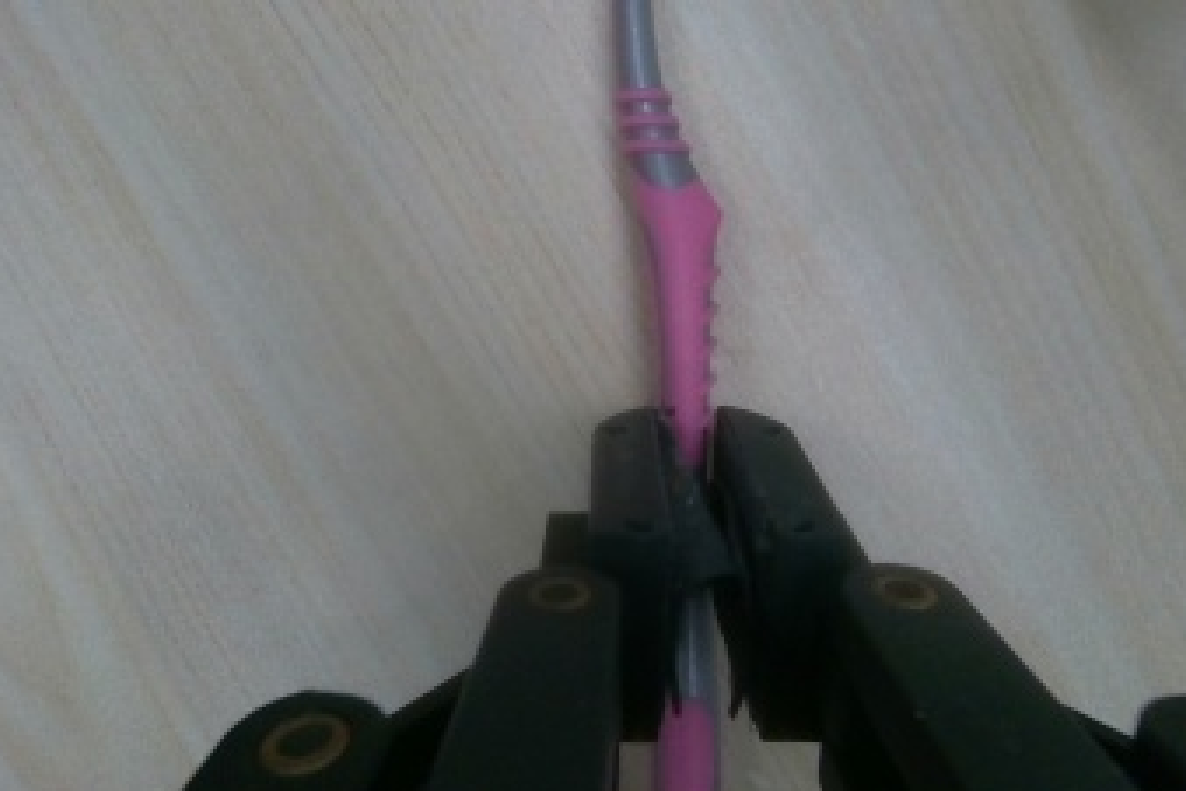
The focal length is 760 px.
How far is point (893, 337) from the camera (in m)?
0.116
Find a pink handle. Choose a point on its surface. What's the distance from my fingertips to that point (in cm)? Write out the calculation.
Where the fingertips would meet: at (674, 463), depth ≈ 11.2 cm
Pink handle: at (680, 211), depth ≈ 9.4 cm
Ahead = object depth - fingertip depth = 9.4 - 11.2 = -1.8 cm
Right of the fingertips ≈ -0.1 cm
Down from the fingertips ≈ -3.2 cm
Total distance = sqrt(ahead^2 + right^2 + down^2) = sqrt((-1.8)^2 + (-0.1)^2 + (-3.2)^2) = 3.7 cm
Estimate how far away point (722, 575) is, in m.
0.081
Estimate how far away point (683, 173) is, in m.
0.106
